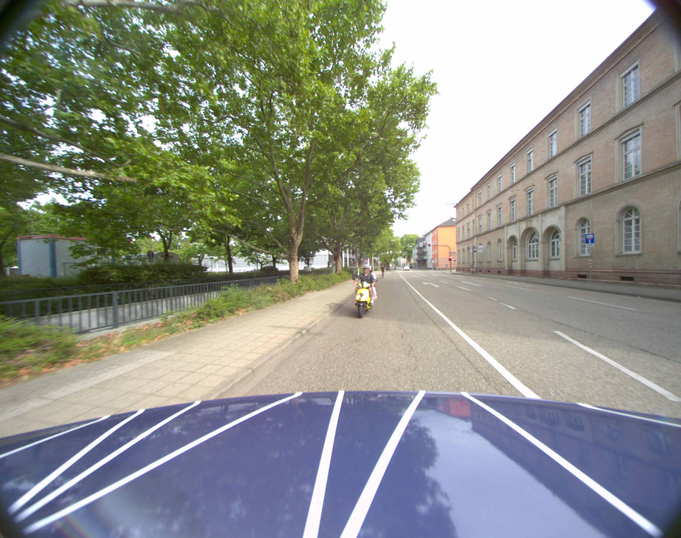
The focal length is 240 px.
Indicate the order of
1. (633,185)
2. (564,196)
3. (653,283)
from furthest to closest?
(564,196)
(633,185)
(653,283)

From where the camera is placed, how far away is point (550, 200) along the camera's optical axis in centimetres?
2050

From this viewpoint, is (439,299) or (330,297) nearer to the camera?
(439,299)

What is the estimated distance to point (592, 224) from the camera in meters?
16.1

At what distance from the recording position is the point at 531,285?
17102mm

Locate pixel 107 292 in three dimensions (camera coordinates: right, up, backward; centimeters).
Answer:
(-1088, -97, -1109)

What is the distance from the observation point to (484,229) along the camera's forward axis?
34519mm

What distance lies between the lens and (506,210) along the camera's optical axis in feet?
91.9

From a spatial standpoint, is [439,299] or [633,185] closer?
[439,299]

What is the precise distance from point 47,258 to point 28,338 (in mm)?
14291

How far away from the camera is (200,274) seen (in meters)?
15.0

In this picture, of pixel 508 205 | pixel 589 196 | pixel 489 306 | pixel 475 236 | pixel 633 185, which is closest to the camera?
pixel 489 306

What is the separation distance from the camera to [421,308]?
9.34 metres

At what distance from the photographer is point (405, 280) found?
83.7 feet

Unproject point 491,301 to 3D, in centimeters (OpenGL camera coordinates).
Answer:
(648, -128, -1037)

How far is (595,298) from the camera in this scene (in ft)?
34.7

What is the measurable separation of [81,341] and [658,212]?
23.3m

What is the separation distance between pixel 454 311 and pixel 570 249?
16.7 m

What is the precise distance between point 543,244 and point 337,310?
72.4ft

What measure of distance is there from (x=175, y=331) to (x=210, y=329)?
2.44 feet

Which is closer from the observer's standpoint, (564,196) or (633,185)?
(633,185)

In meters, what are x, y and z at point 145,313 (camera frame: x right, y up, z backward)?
(-8.86, -1.86, -10.81)

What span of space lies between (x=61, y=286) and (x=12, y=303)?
150 cm
